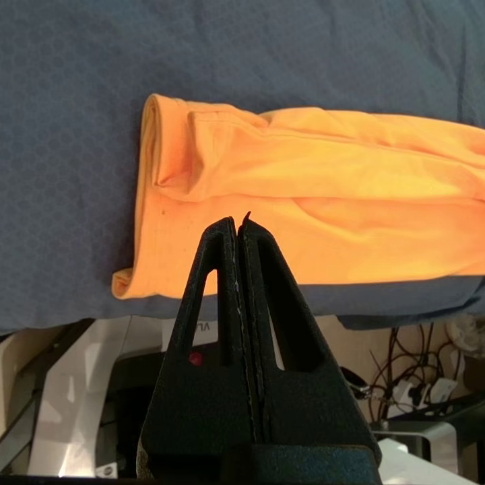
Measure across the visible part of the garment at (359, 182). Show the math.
Real span ≈ 14.2 cm
Edges: (351, 282), (365, 113)
Apparent span = √((365 − 351)² + (282 − 113)²) = 170 px
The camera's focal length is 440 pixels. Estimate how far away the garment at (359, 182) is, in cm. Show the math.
Depth = focal length × real span / apparent span = 440 × 14.2 / 170 = 36.8 cm
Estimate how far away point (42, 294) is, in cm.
27.5
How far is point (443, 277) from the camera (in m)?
0.456
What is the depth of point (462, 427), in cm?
51.8
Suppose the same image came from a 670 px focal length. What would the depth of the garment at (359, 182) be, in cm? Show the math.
Depth = focal length × real span / apparent span = 670 × 14.2 / 170 = 56.0 cm
